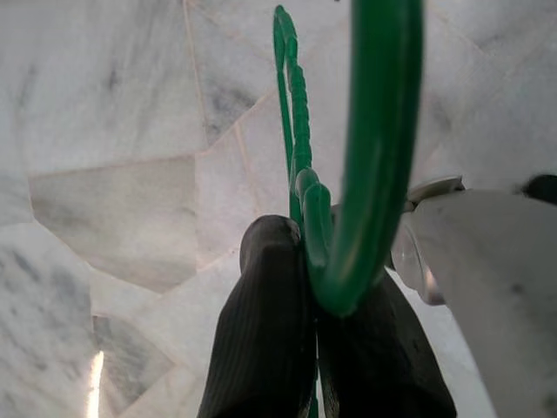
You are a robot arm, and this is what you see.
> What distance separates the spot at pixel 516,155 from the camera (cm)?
56.7 cm
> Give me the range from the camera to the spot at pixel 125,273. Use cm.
71.3 cm
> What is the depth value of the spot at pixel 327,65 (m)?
0.570 m
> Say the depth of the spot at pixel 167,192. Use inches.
26.1 in
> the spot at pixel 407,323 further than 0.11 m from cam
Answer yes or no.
no
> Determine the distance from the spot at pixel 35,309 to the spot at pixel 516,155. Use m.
0.998 m
